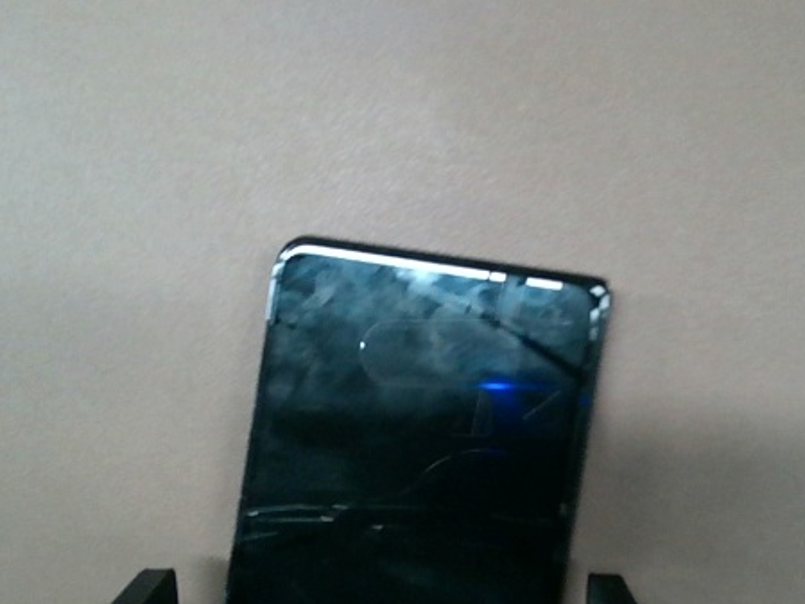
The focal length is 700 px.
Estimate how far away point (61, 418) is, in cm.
16.8
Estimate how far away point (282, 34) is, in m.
0.16
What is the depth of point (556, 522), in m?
0.15
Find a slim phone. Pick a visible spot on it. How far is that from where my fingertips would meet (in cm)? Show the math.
Where the fingertips would meet: pixel (389, 590), depth ≈ 16.4 cm
Slim phone: pixel (415, 499), depth ≈ 15.4 cm
Forward = object depth − fingertip depth = 15.4 − 16.4 = -1.0 cm
Right of the fingertips ≈ 0.6 cm
Down from the fingertips ≈ -2.4 cm
Straight-line distance = √(forward² + right² + down²) = √((-1.0)² + 0.6² + (-2.4)²) = 2.7 cm
